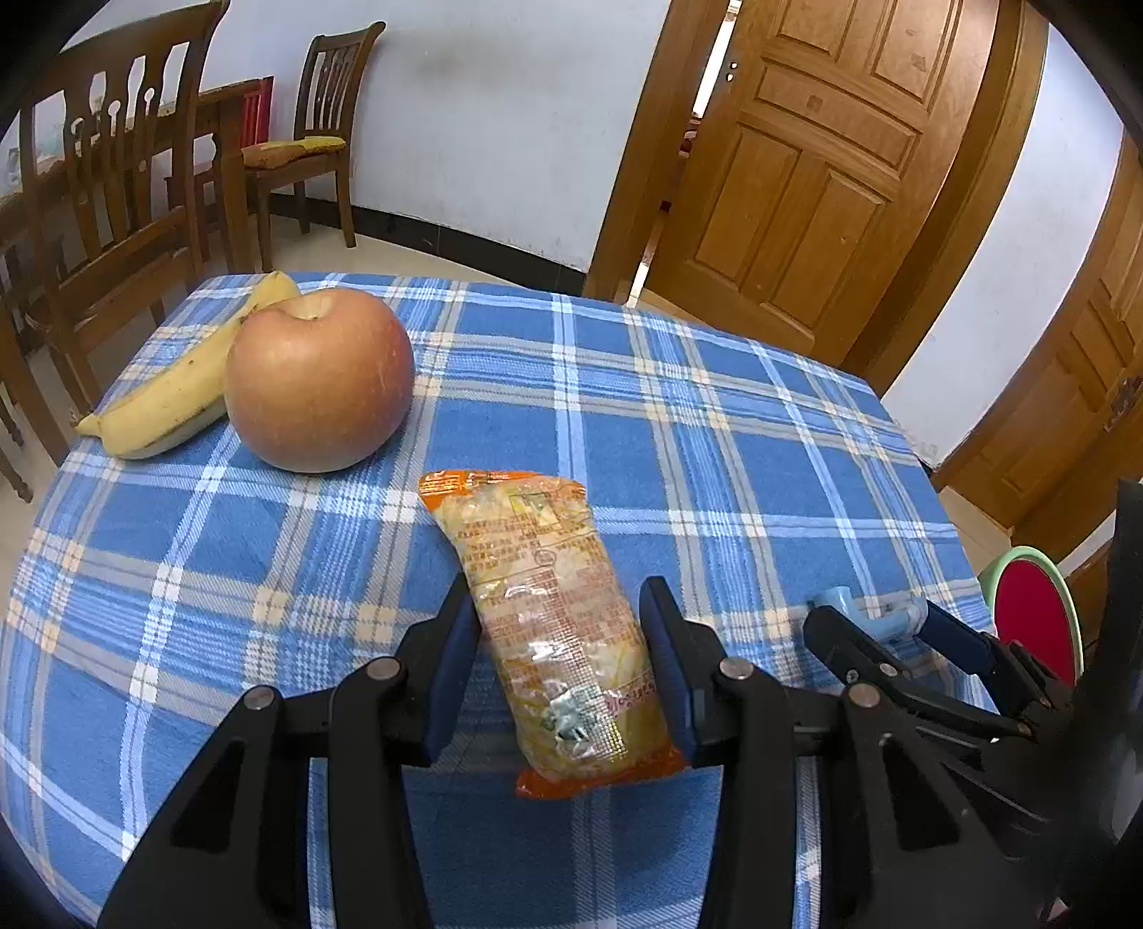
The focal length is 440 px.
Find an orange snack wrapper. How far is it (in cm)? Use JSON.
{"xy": [569, 649], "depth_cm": 9.9}
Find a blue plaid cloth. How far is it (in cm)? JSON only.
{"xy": [748, 472], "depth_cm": 21.0}
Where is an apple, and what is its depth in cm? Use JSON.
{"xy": [319, 369], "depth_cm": 11.7}
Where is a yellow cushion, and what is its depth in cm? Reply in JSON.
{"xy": [263, 156], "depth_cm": 86.3}
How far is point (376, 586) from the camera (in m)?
0.132
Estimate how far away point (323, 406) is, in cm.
12.1
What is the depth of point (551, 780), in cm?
8.5
